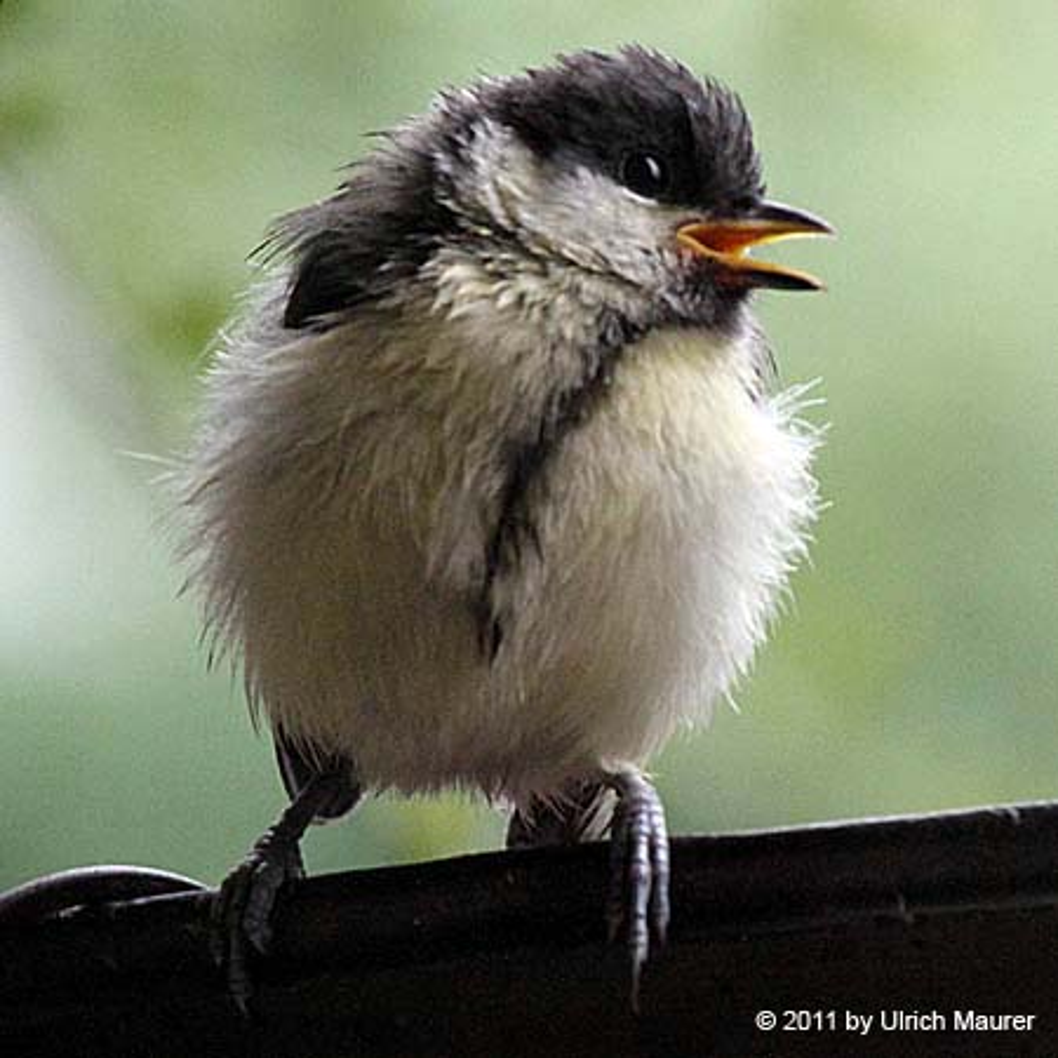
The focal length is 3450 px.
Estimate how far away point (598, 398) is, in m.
0.311
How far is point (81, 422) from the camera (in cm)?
29.2
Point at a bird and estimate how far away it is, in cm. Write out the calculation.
Location: (501, 469)
Endpoints: (240, 1005), (628, 45)
Size in pixels = √((628 − 240)² + (1005 − 45)²) = 1035 px
Physical size ≈ 9.6 cm
Depth = focal length × physical size ÷ size in pixels = 3450 × 9.6 ÷ 1035 = 32.0 cm
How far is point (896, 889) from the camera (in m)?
0.251
